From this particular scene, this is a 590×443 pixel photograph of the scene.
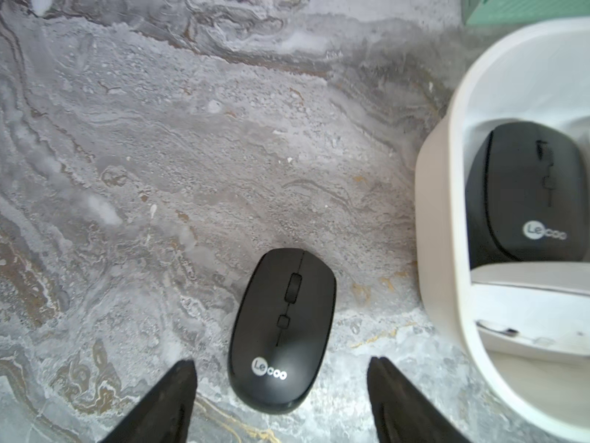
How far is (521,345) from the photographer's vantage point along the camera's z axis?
0.135 m

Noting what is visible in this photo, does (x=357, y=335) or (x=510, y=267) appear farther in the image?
(x=357, y=335)

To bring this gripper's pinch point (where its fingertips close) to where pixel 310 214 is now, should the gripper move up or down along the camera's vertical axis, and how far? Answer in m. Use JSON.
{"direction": "up", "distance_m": 0.057}

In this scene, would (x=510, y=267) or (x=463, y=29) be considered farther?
(x=463, y=29)

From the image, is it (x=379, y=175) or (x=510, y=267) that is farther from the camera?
(x=379, y=175)

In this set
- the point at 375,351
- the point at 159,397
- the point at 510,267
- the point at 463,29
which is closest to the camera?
the point at 159,397

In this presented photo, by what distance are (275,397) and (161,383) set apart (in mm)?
82

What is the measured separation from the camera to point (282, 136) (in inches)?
7.19

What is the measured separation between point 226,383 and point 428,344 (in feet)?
0.450

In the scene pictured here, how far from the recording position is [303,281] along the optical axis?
15.1 cm

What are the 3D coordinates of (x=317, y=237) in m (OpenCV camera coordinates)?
(0.015, 0.011, 0.175)

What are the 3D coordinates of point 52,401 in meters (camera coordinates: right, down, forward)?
(-0.176, 0.122, 0.167)

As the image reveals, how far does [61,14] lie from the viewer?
0.198m

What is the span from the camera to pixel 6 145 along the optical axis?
18.8 centimetres

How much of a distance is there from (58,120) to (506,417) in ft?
1.229

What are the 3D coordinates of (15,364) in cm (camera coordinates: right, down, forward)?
(-20.8, 10.0, 17.0)

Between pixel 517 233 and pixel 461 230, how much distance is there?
2.34 inches

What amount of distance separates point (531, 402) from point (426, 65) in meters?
0.191

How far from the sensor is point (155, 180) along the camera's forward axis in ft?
0.596

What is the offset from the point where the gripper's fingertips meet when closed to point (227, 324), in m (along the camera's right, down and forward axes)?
(-0.043, 0.015, 0.076)

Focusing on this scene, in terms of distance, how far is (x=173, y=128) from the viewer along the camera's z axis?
0.185 m

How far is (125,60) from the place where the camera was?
0.192 meters

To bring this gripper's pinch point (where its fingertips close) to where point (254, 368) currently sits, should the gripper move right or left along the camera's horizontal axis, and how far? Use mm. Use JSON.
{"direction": "left", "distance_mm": 18}

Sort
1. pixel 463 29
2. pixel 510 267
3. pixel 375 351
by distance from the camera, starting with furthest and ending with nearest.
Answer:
1. pixel 463 29
2. pixel 375 351
3. pixel 510 267

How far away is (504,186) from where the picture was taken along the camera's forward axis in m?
0.144

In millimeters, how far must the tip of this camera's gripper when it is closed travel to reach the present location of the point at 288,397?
58

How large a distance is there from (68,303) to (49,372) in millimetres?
48
